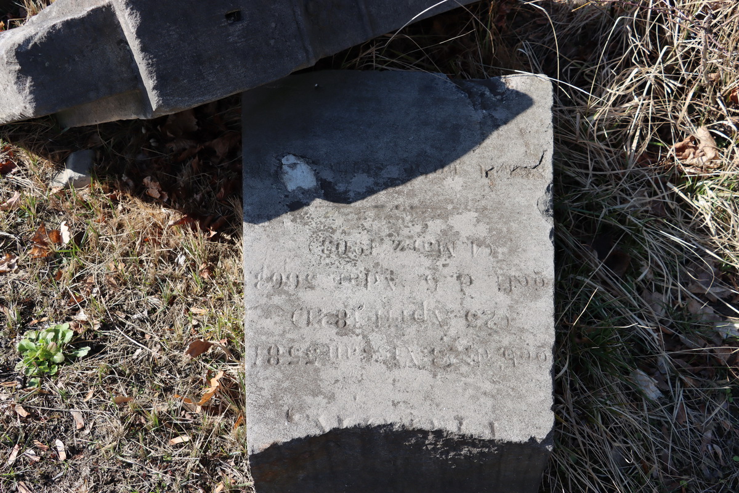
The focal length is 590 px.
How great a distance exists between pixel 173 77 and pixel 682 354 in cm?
255

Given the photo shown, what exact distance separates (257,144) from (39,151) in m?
1.31

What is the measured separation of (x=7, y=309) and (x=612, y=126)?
3078mm

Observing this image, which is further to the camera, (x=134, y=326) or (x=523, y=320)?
(x=134, y=326)

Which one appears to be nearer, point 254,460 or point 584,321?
point 254,460

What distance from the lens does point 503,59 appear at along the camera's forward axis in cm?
310

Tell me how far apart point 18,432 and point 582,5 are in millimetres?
3431

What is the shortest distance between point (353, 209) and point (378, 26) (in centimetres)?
83

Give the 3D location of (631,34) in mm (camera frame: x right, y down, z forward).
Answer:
(1400, -1133, 3178)

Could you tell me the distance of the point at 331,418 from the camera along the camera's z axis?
210cm

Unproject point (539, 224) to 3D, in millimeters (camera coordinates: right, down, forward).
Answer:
(697, -92, 2436)

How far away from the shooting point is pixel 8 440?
246 cm

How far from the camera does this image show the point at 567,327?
9.05 ft

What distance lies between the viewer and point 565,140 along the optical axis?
3096 millimetres

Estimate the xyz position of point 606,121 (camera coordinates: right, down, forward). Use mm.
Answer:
(1228, -645, 3076)

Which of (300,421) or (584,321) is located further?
(584,321)

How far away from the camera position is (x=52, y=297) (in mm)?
2758

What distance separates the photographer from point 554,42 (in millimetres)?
3297

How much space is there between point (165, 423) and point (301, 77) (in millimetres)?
1623

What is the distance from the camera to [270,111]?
2.61 meters

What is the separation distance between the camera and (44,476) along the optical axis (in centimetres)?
242
